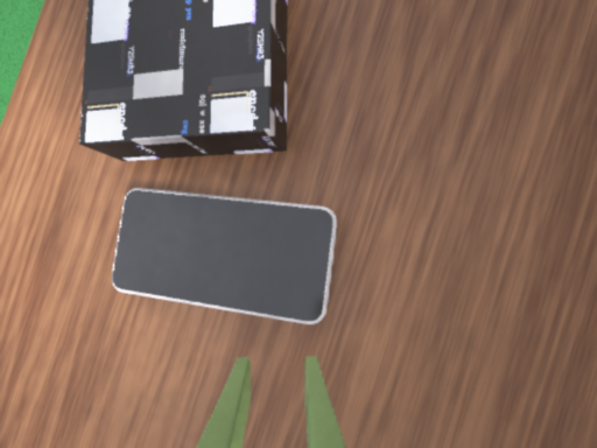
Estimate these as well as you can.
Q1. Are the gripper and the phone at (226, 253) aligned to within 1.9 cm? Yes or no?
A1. no

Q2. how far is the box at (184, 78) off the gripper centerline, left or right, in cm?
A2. left 6.0 cm

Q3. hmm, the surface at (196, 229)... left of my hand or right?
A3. left

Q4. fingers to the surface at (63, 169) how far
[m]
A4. 0.255 m

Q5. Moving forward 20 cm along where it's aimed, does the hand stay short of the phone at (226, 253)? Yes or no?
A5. no

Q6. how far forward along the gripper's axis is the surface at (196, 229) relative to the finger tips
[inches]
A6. 4.8 in

